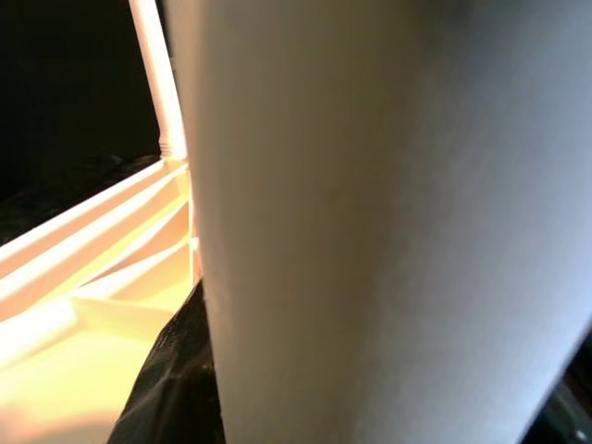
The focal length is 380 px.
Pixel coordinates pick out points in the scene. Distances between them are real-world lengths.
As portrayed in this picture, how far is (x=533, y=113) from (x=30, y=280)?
400 mm

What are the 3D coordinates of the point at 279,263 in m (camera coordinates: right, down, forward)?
(-0.002, 0.007, 0.054)

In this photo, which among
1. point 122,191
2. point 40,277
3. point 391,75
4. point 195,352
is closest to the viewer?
point 391,75

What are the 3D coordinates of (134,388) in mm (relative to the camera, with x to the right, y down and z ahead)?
(-28, 30, 64)

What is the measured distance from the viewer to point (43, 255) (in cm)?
36.4

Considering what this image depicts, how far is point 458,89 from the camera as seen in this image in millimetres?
43

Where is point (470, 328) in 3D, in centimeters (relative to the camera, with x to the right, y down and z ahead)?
(2.6, 1.7, 5.5)

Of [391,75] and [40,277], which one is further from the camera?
[40,277]

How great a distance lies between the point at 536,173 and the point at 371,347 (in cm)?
3.3

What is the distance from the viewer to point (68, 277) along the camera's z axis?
0.34m

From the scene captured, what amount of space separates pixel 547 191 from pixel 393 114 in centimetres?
2.3

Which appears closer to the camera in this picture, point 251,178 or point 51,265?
point 251,178

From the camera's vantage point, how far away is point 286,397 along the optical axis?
0.06 meters

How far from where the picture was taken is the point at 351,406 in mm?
59

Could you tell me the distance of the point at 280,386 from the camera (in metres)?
0.06

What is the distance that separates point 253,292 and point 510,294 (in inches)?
1.49

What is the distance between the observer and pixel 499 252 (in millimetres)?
51

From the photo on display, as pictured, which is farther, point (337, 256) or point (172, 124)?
point (172, 124)

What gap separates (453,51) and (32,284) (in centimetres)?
39.1

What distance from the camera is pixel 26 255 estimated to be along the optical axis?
14.40 inches

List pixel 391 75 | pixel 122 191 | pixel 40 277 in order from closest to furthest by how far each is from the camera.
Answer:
1. pixel 391 75
2. pixel 40 277
3. pixel 122 191

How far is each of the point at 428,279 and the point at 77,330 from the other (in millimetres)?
309

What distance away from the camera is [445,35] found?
0.136ft
